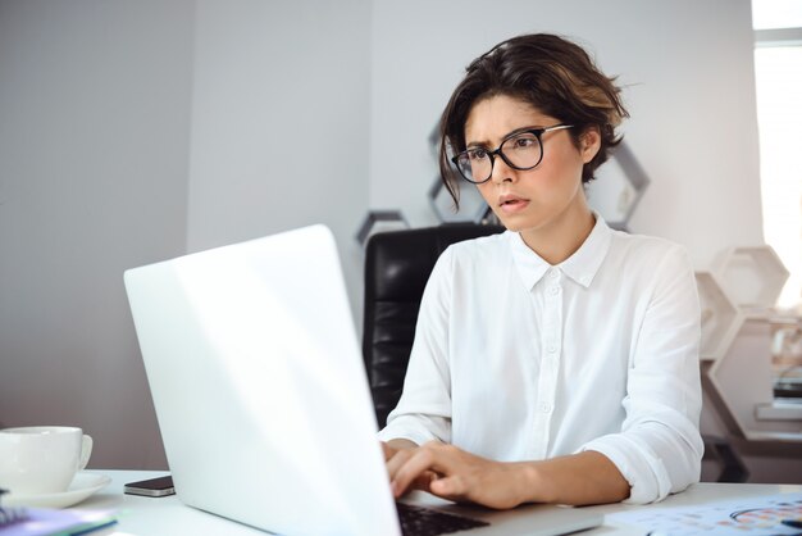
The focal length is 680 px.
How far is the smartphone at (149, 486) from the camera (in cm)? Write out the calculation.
Edges: (124, 493), (173, 483)
Real span parallel to the image plane ≈ 6.3 cm
Apparent span = sqrt((173 - 124)^2 + (493 - 483)^2) = 50 px
Depth = focal length * real span / apparent span = 680 * 6.3 / 50 = 85.7 cm
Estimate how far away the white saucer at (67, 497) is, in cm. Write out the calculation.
Edges: (12, 506), (110, 478)
Real span parallel to the image plane ≈ 11.2 cm
Apparent span = sqrt((110 - 12)^2 + (506 - 478)^2) = 102 px
Depth = focal length * real span / apparent span = 680 * 11.2 / 102 = 74.7 cm
